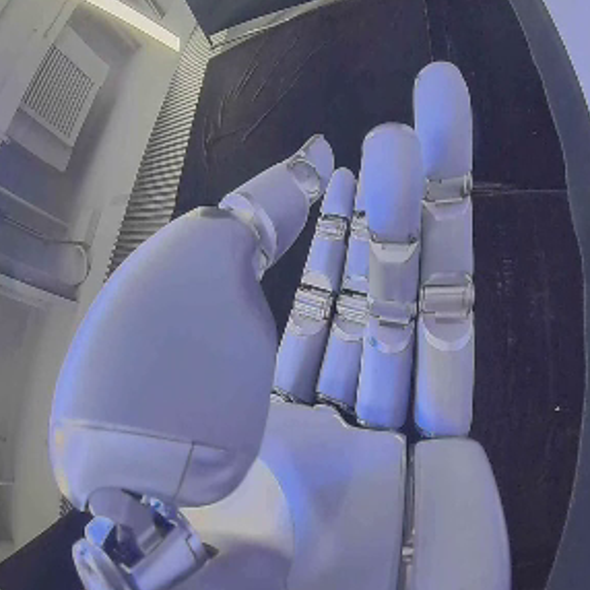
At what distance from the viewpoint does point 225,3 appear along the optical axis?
3.264 ft

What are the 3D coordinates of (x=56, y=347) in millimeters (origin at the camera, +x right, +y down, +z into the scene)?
(-1632, 364, 1498)

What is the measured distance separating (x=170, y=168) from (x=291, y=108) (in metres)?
0.704

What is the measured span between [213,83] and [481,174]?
4.205 ft

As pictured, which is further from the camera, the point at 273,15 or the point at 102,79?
the point at 102,79

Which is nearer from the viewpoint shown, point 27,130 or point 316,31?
point 316,31

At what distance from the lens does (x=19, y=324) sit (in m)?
1.345

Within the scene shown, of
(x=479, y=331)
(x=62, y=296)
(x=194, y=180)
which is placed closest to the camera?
(x=479, y=331)

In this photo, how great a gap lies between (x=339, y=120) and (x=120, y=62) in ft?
6.948

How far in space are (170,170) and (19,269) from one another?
1394 millimetres

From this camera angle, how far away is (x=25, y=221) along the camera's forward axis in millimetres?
1395

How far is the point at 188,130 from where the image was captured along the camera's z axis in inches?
49.47

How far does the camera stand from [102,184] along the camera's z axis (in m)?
1.643

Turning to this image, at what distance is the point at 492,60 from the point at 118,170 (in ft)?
6.828

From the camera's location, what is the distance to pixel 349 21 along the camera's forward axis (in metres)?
0.906

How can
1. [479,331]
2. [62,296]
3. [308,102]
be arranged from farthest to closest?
1. [62,296]
2. [308,102]
3. [479,331]

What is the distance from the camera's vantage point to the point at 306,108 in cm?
93.8

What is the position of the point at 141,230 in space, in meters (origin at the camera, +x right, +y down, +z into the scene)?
(-0.779, -0.249, 1.258)

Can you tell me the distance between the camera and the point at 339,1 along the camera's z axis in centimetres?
94.6

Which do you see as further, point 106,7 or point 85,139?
point 85,139

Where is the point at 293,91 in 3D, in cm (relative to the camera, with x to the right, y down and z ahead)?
(0.9, -63.8, 97.8)

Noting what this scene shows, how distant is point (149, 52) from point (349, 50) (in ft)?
6.108

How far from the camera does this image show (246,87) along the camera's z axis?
1115 millimetres
